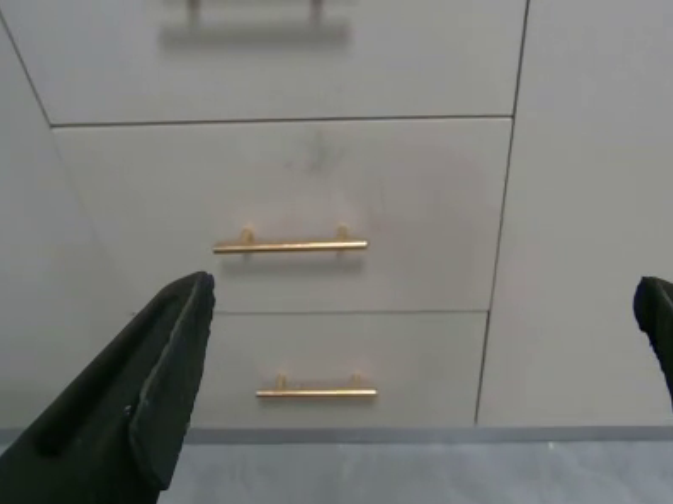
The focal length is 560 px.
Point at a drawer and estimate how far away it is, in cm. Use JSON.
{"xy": [403, 58], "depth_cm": 43.7}
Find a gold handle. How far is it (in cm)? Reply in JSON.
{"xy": [344, 243], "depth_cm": 54.8}
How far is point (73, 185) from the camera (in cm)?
52.2
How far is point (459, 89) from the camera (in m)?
0.453
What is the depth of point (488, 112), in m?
0.466
